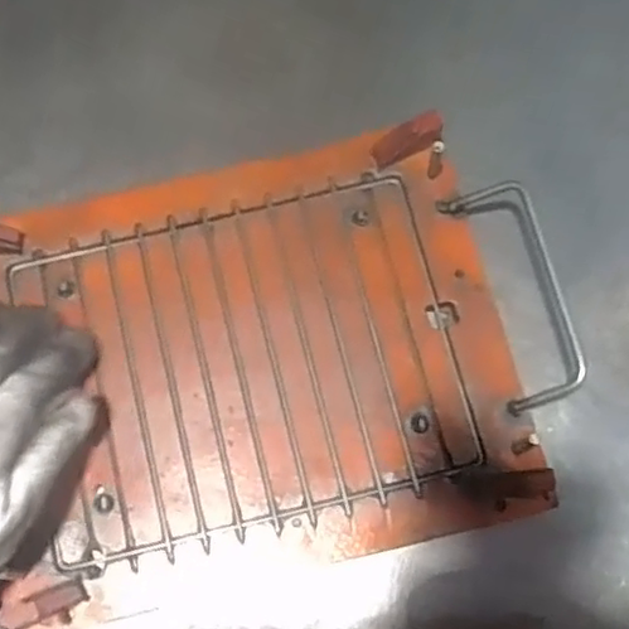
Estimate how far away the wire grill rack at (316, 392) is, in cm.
45.8
